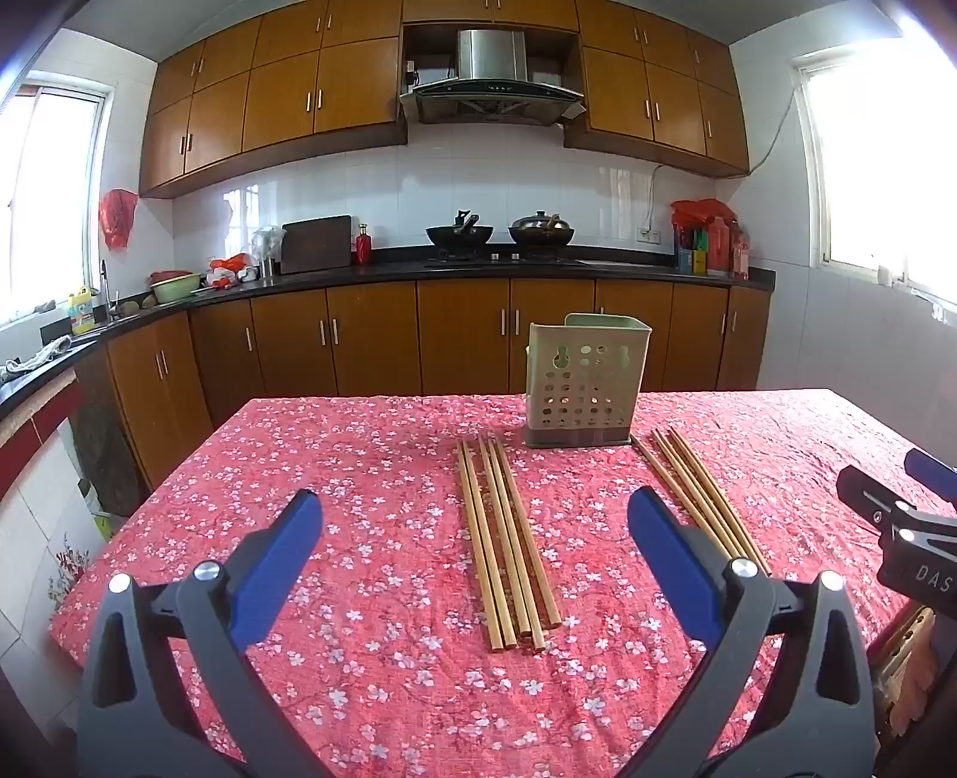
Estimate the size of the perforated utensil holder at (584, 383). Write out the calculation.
Actual size ≈ 15.5 cm
Edges: (586, 447), (589, 313)
Size in the image = √((589 − 586)² + (447 − 313)²) = 134 px
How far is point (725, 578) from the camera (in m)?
0.060
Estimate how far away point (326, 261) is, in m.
1.767
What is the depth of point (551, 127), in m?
1.657
